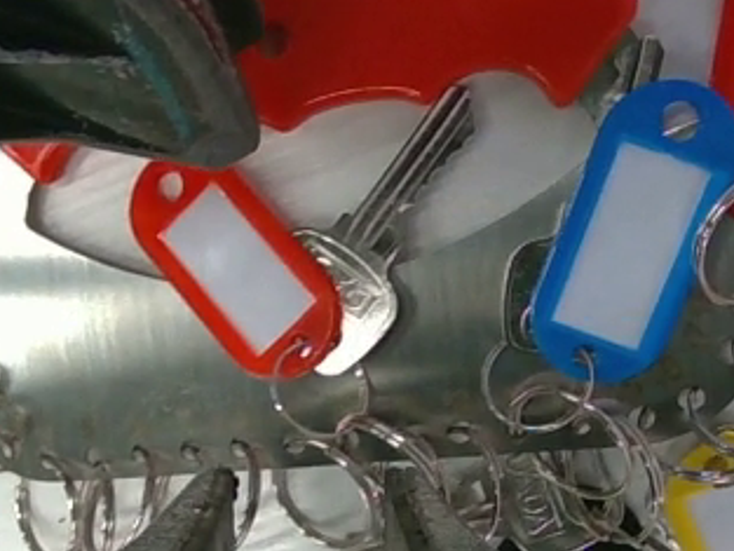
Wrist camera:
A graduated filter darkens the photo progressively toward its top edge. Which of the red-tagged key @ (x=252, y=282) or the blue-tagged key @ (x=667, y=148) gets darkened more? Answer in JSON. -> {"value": "the blue-tagged key"}
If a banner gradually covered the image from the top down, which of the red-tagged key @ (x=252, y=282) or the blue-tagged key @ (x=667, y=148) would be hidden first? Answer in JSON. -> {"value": "the blue-tagged key"}
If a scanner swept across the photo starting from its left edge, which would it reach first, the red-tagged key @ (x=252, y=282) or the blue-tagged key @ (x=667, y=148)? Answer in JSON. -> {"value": "the red-tagged key"}
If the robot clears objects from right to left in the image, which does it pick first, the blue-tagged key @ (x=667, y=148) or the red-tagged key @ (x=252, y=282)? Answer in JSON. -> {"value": "the blue-tagged key"}
